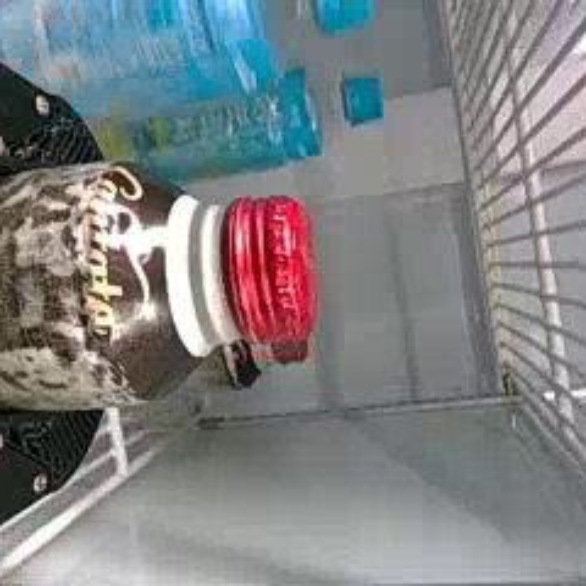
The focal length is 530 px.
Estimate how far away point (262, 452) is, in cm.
40.3
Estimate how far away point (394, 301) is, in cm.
49.7
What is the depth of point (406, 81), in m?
0.479
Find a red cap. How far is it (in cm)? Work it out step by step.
Pixel: (267, 225)
Endpoints: (264, 199), (273, 341)
Apparent size = sqrt((273 - 264)**2 + (341 - 199)**2) = 142 px
Actual size ~ 3.7 cm
Depth = focal length * actual size / apparent size = 530 * 3.7 / 142 = 13.8 cm
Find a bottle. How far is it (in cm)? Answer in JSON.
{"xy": [47, 286], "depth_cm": 11.6}
